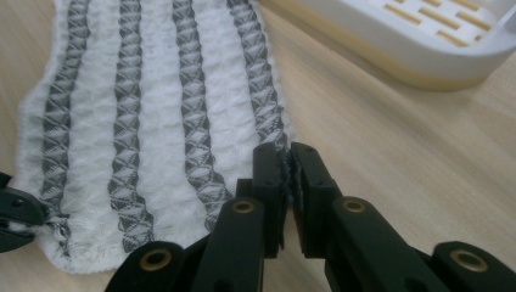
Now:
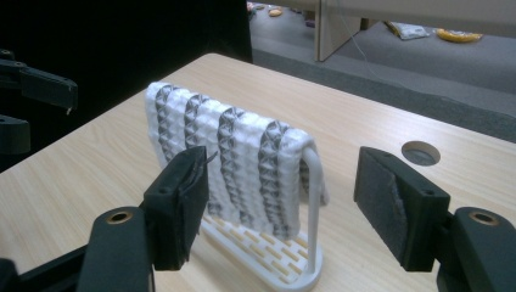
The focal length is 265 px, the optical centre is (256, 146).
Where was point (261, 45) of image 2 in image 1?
out of view
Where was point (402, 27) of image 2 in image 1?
out of view
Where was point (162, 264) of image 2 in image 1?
on the gripper
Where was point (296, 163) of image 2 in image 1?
moved
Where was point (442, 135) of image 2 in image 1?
out of view
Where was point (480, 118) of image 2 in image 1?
out of view
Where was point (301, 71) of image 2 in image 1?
out of view
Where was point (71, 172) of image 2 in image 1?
out of view
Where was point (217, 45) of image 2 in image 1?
out of view
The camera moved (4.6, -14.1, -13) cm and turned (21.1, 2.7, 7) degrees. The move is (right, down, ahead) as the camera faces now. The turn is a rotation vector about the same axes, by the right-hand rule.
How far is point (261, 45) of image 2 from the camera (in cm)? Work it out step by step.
Same point in image 1: out of view, so can't triangulate
Depth ≈ 204.6 cm
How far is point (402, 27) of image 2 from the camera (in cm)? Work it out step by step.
Same point in image 1: out of view, so can't triangulate
Depth ≈ 188.5 cm
